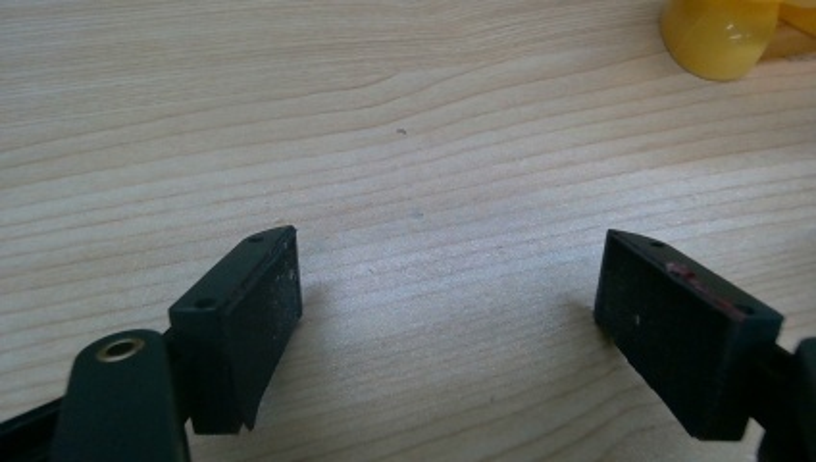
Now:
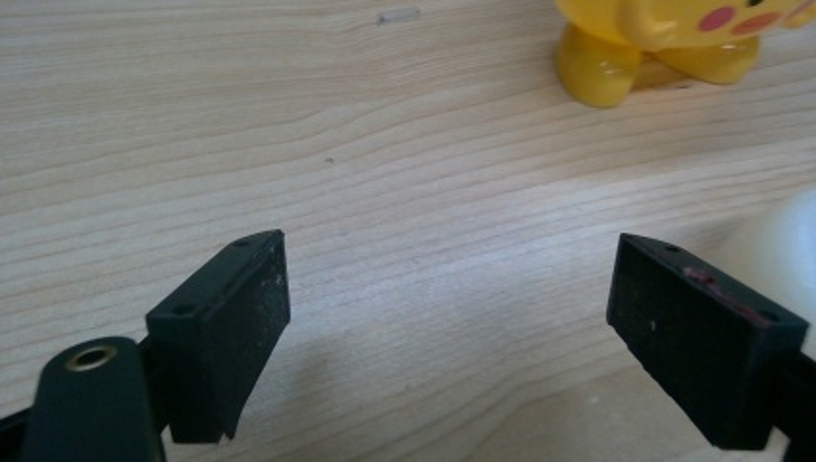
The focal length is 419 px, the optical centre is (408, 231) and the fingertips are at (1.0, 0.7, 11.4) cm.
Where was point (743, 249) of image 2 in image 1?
out of view
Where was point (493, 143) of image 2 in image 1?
[589, 119]
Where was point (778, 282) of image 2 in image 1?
out of view
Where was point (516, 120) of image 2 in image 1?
[617, 93]
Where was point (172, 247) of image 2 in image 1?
[229, 221]
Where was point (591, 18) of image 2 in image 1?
out of view
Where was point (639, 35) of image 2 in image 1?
out of view
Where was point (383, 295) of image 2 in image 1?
[464, 288]
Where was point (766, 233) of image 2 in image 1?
out of view
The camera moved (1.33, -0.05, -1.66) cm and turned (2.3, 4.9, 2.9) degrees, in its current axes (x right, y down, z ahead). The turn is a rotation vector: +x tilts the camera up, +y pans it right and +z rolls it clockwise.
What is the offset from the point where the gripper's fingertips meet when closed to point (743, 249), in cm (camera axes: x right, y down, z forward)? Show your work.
Match in image 1: out of view, so can't triangulate
Estimated depth ~ 12.9 cm
Right of the camera = (x - centre x) * depth / focal length = (743 - 408) * 12.9 / 419 = 10.3 cm
Down from the camera = (y - centre y) * depth / focal length = (249 - 231) * 12.9 / 419 = 0.6 cm
From the fingertips = (right, down, depth) - fingertips = (10.3, 0.6, 12.9) - (1.0, 0.7, 11.4) = (9.3, -0.1, 1.5) cm
Between the fingers? no
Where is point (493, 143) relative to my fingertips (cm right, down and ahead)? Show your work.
Match in image 1: (589, 119)
Lens distortion: small
Without the rotation = (589, 119) rotated by (-2.3, -4.9, -2.9) degrees = (541, 132)
Shift in x = 541 - 493 = 48 px
Pixels from centre = 541 - 408 = 133 px
Depth = (focal length * move right - pixels from centre * move ahead) / shift = (419 * 1.33 - 133 * (-1.66)) / 48 = (557.27 - (-220.78)) / 48 = 778.05 / 48 = 16.2 cm
Right of the camera = (x - centre x) * depth / focal length = (493 - 408) * 16.2 / 419 = 3.3 cm
Down from the camera = (y - centre y) * depth / focal length = (143 - 231) * 16.2 / 419 = -3.4 cm
From the fingertips = (right, down, depth) - fingertips = (3.3, -3.4, 16.2) - (1.0, 0.7, 11.4) = (2.3, -4.1, 4.8) cm
Between the fingers? no
